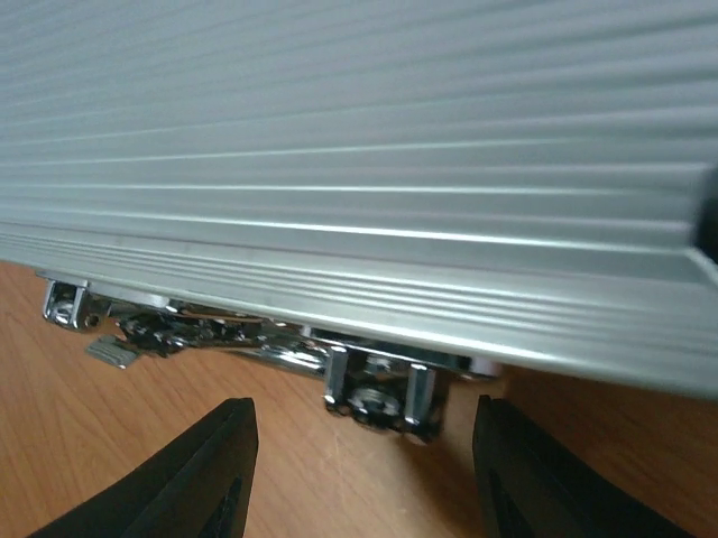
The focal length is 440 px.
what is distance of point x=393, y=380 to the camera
Somewhere near 7.3 cm.
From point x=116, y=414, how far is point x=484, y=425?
approx 14.3 cm
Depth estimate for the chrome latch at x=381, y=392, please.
Approximately 7.3 cm.
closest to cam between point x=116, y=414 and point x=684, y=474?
Pretty sure it's point x=684, y=474.
